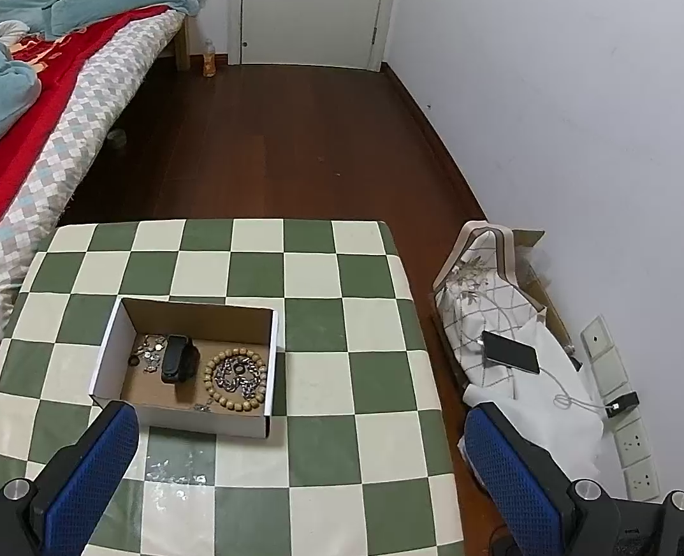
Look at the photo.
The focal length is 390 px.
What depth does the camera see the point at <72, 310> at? 0.4 m
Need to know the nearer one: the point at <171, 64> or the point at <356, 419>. the point at <356, 419>
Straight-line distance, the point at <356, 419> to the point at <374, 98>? 2.0 m
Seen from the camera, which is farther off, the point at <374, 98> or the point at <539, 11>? the point at <374, 98>
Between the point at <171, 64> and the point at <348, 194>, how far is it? 1.6 m
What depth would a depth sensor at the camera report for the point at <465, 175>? 1.5 m
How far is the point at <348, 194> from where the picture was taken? 1.4 m
